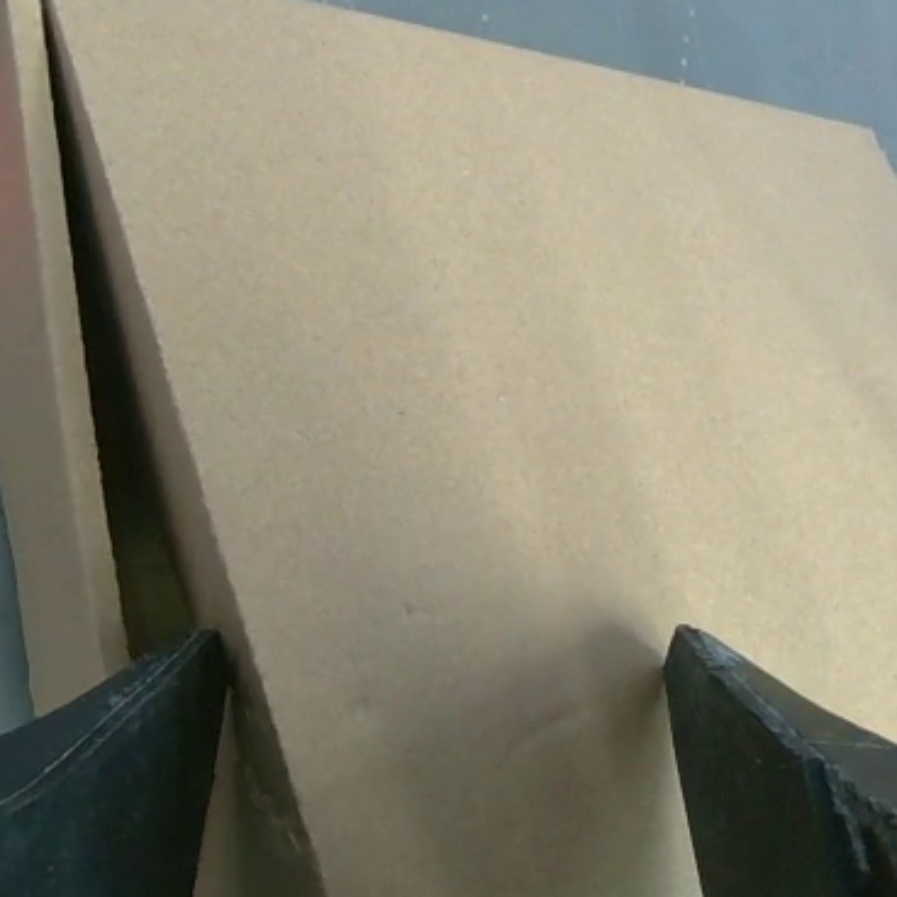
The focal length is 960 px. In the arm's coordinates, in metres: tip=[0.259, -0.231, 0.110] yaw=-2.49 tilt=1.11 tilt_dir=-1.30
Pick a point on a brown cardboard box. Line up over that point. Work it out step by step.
Brown cardboard box: pixel (547, 432)
Spot straight below the gripper: (442, 653)
Error right in the image ≈ 0.023 m
Error up in the image ≈ 0.038 m
Image right, in the arm's axes = (cos(yaw), sin(yaw)) = (cos(-2.49), sin(-2.49)) = (-0.795, -0.606)
Image up, in the arm's axes = (-sin(yaw), cos(yaw)) = (0.606, -0.795)
Move = error right · image right + error up · image up = 0.023 · (-0.795, -0.606) + 0.038 · (0.606, -0.795) = (0.005, -0.044) m
New position = tip + move = (0.259, -0.231) + (0.005, -0.044) = (0.264, -0.275) m
Length of the move = √(0.005² + (-0.044)²) = 0.044 m
Lined up already (within 0.02 m)? 0.044 ≥ 0.02, so no
